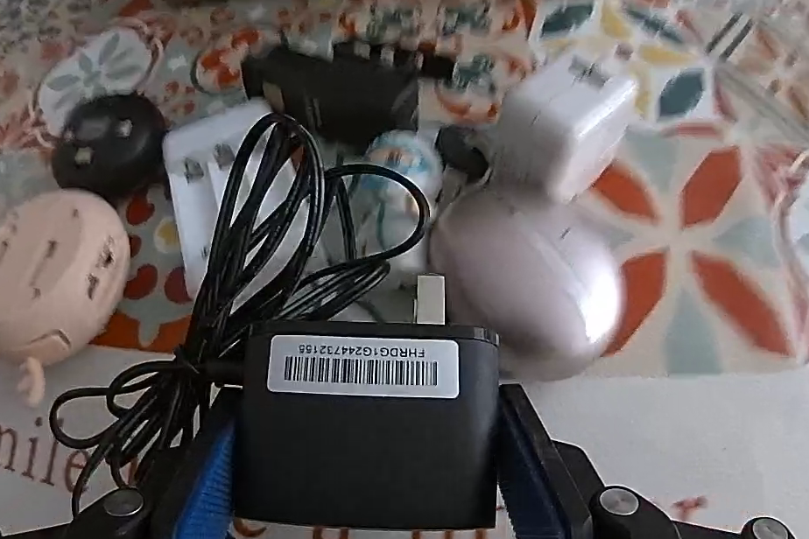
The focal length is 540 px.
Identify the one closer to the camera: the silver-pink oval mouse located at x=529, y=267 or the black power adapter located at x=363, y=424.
the black power adapter
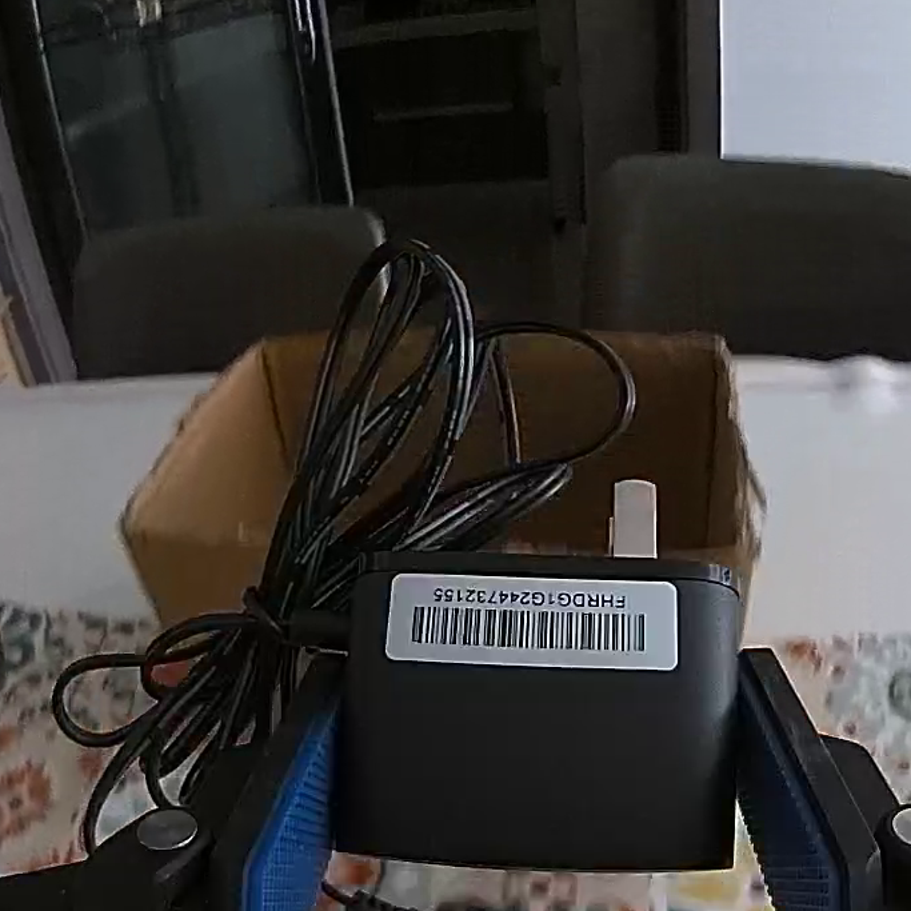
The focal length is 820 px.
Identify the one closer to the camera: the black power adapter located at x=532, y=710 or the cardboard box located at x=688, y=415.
the black power adapter
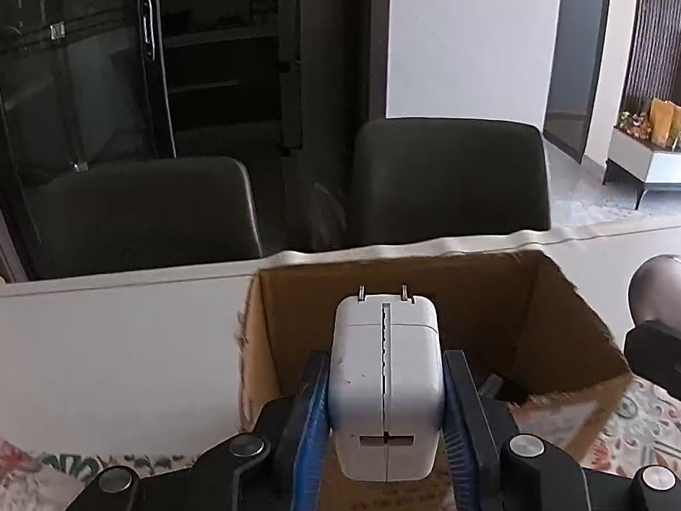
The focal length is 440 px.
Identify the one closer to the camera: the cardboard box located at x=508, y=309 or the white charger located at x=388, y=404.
the white charger
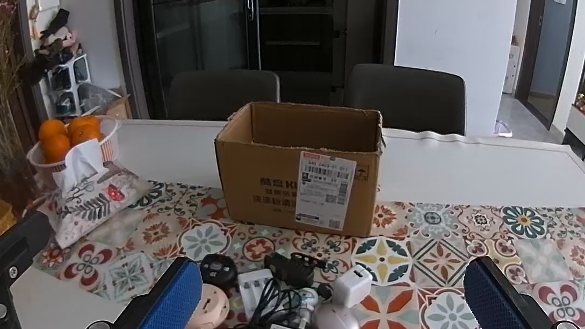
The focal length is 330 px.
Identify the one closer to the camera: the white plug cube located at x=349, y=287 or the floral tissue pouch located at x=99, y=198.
the white plug cube
